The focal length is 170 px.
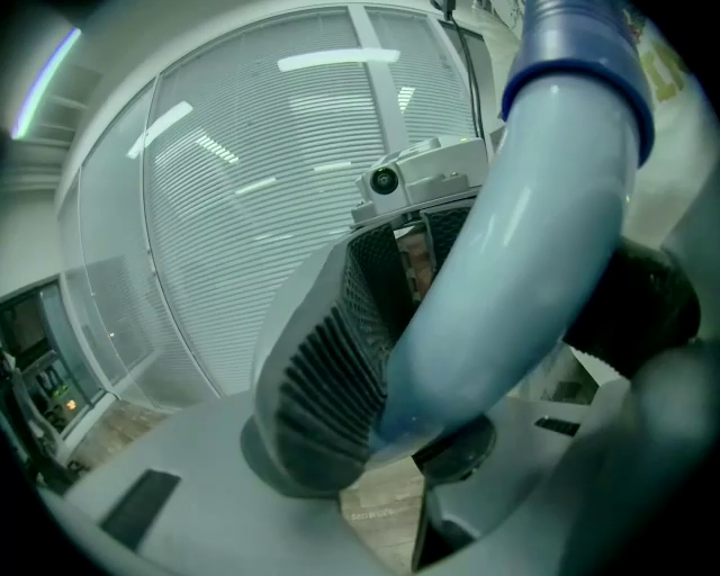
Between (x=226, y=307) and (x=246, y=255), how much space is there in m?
0.281

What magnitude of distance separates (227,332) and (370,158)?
1.027m

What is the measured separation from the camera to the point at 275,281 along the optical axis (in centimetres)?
66.6

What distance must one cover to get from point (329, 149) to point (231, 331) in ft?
3.061

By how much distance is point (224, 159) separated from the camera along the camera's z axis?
48.7 cm

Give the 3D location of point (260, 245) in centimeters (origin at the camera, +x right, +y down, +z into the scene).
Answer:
(-41.8, -16.9, 61.8)

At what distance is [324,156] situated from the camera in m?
0.547

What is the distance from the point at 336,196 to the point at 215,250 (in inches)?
22.61

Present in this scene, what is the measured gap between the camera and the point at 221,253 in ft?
1.976

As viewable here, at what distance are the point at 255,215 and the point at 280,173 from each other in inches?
7.49

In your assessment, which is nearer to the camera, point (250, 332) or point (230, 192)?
point (230, 192)

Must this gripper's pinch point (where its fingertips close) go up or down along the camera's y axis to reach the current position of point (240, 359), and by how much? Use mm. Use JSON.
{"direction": "down", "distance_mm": 330}

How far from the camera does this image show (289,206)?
58.9cm

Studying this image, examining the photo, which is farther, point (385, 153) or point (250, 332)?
point (250, 332)

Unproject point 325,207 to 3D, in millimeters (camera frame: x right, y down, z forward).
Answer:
(-144, -305, 605)

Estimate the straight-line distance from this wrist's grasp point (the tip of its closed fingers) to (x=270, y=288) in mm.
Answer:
694

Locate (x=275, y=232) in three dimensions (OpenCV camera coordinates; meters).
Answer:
(-0.350, -0.218, 0.611)

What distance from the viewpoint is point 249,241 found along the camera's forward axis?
0.606m

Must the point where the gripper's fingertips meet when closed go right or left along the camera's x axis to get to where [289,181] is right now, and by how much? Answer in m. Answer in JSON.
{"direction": "left", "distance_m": 0.291}

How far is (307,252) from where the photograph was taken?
0.648m

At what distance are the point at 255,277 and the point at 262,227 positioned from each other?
21.0cm

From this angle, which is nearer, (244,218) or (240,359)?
(244,218)

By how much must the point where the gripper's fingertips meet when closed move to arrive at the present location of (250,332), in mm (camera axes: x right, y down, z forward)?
(-555, 165, 609)

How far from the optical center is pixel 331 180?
578mm

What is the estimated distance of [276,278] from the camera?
66.3 centimetres
